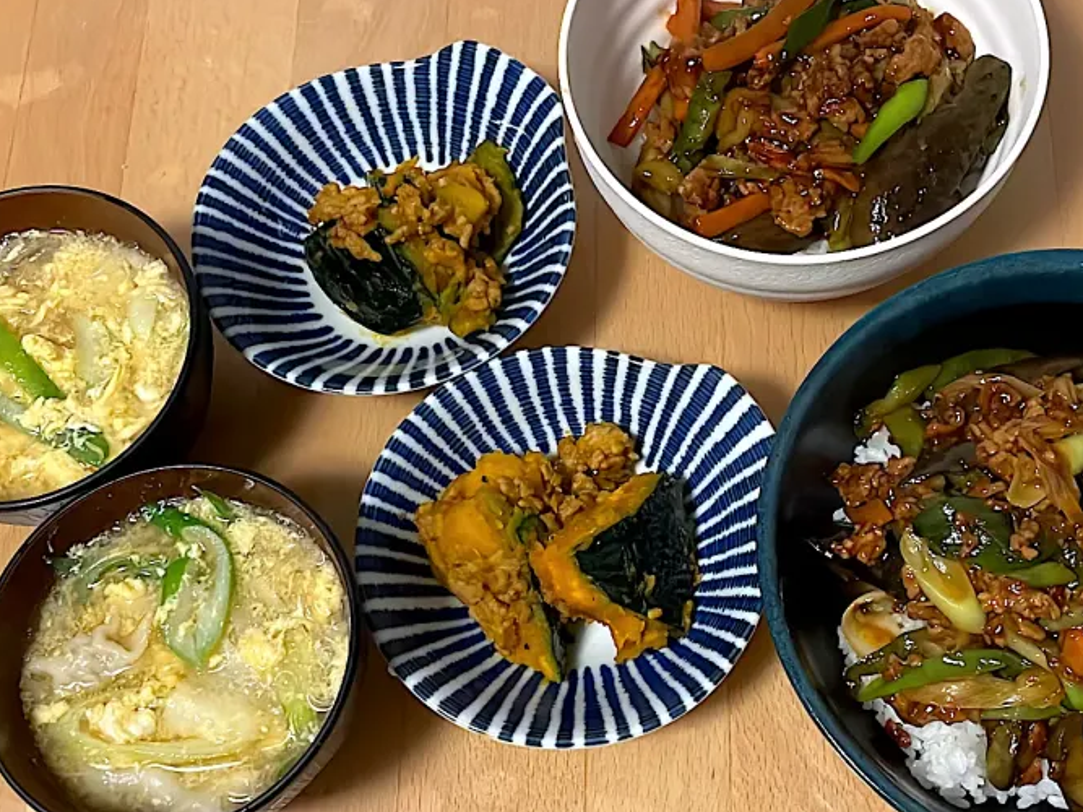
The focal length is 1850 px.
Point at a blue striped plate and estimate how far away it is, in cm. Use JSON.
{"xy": [538, 419], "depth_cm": 62.8}
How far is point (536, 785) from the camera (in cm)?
59.8
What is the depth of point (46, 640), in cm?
57.9
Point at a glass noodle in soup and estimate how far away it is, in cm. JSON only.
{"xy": [184, 660], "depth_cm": 57.4}
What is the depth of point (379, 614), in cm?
58.3
